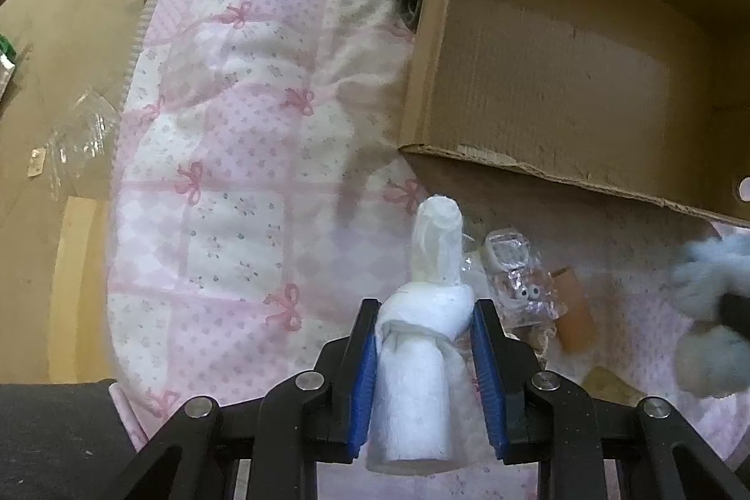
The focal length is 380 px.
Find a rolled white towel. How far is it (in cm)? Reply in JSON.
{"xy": [422, 370], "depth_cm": 9.3}
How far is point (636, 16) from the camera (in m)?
0.242
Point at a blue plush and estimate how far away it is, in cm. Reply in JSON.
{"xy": [730, 285], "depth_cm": 13.7}
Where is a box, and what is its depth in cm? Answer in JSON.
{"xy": [602, 53], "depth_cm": 24.1}
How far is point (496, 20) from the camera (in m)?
0.229
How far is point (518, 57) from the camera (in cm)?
23.3
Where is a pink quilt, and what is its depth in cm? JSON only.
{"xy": [218, 138], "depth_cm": 18.8}
